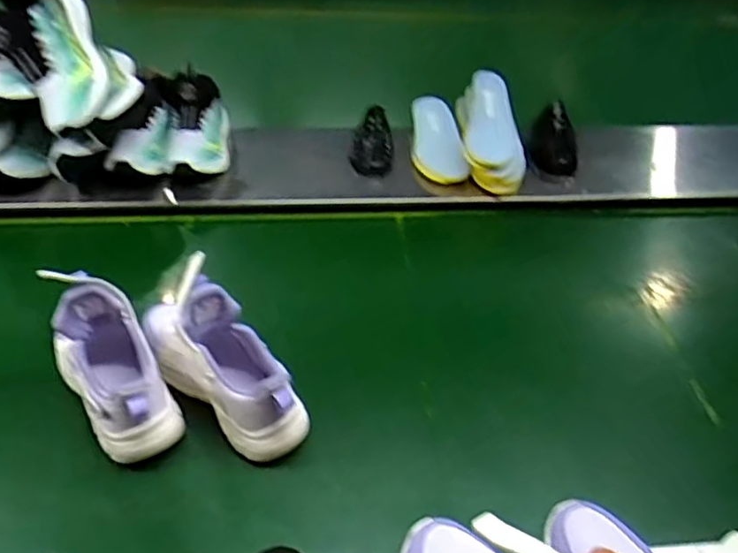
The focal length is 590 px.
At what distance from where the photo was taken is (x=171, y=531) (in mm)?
569

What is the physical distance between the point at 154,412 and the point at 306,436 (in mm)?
165

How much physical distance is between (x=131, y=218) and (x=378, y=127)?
18.33 inches

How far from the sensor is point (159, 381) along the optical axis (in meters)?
0.627

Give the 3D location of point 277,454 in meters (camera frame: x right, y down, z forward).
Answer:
(-0.098, 0.191, 0.631)

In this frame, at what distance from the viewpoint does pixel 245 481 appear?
611 mm

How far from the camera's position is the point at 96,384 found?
610 millimetres

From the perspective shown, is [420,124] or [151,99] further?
[420,124]

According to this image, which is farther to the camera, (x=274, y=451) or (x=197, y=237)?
(x=197, y=237)

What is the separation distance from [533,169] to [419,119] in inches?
9.50

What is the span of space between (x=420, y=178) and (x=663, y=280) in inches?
17.77

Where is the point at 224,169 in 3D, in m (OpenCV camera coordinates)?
(-0.250, -0.185, 1.013)

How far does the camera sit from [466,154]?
3.331 feet

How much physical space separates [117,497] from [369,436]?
26.9 cm

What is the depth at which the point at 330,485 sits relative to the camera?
0.623 m

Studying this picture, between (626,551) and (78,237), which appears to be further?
(78,237)

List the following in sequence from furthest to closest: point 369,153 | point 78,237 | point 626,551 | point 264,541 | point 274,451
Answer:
point 369,153
point 78,237
point 274,451
point 264,541
point 626,551

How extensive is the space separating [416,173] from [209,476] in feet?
2.226

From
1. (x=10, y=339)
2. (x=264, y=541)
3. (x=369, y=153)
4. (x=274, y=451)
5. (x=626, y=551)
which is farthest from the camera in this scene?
(x=369, y=153)

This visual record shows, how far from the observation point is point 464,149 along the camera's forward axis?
101.4 centimetres

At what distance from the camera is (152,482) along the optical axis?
60.9cm

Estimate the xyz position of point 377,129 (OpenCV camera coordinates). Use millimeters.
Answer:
(16, -269, 1073)

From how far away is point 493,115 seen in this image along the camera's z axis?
1.061 metres
